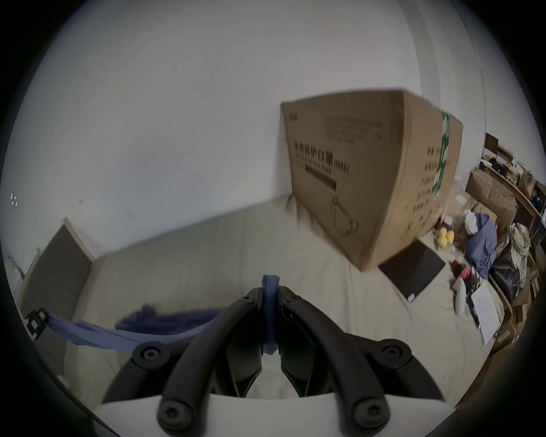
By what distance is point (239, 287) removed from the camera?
0.453 metres

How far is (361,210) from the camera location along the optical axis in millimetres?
355

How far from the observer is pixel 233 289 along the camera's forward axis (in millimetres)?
450

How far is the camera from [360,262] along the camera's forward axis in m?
0.416

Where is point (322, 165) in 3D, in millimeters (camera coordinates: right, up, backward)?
(152, 163, -464)

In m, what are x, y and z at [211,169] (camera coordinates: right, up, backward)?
(-0.297, 0.239, -0.717)

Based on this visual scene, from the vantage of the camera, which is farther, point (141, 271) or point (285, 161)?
point (285, 161)

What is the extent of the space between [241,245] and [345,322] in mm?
438

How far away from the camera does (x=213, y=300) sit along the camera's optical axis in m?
0.422

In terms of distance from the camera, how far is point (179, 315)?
1.234ft

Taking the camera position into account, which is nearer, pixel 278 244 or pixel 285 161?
pixel 278 244

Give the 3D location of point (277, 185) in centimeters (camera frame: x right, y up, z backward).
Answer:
(2.4, 18.7, -89.1)

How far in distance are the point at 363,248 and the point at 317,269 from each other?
15.8cm

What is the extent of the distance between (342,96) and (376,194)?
22.8 centimetres

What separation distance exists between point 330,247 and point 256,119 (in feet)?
2.094

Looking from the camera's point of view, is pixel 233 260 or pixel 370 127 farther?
pixel 233 260

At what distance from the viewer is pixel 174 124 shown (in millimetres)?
543

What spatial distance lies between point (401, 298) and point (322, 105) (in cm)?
57.8

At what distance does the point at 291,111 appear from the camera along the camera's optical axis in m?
0.524

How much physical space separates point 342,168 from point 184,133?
65.4cm

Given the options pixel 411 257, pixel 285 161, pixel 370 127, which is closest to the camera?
pixel 370 127

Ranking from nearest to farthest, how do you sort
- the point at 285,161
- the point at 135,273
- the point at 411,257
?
the point at 411,257 → the point at 135,273 → the point at 285,161

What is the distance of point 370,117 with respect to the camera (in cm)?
23.0
